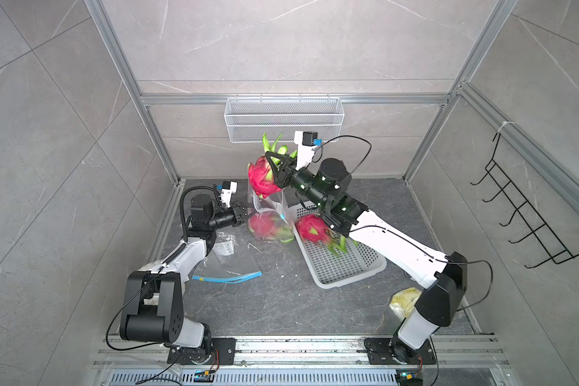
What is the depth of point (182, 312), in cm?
48.7
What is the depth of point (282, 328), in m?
0.80
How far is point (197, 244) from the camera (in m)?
0.62
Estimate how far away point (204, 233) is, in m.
0.67
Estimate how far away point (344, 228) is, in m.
0.54
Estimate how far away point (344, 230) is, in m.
0.54
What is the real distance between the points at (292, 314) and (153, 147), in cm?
90.4
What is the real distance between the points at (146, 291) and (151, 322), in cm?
6.3
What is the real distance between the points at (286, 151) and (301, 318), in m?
0.56
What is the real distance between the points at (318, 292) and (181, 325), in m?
0.52
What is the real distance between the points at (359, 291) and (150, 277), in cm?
69.1
